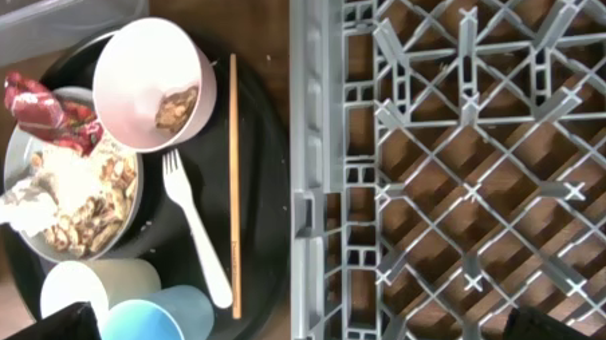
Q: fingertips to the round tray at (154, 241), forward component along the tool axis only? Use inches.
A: 11.7
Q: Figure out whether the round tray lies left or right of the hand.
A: left
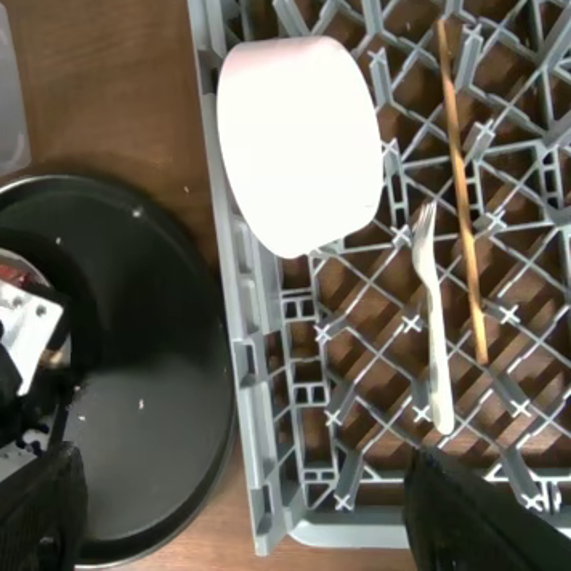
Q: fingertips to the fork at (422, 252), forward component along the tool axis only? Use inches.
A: 10.5
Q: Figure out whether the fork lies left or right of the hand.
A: right
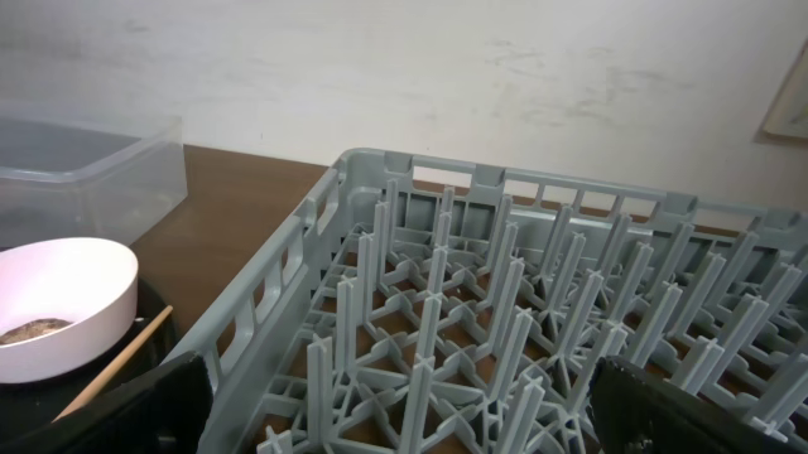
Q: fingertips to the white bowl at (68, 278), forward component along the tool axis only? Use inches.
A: 8.0
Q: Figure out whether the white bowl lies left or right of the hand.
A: left
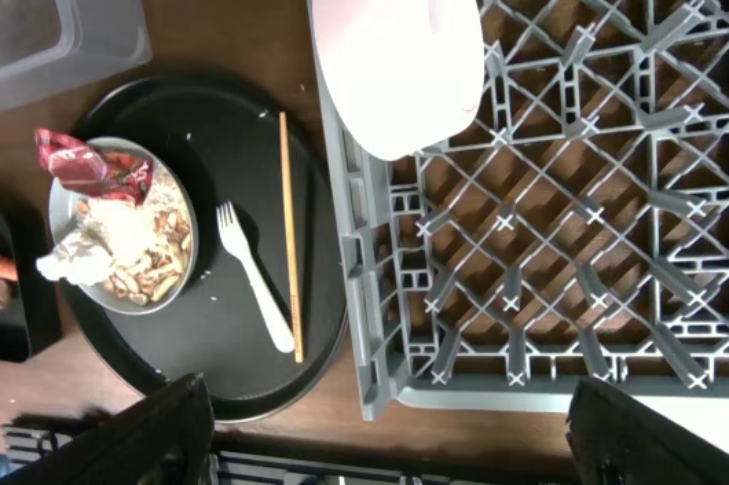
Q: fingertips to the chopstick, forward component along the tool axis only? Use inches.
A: 13.1
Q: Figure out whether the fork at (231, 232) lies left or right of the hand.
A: left
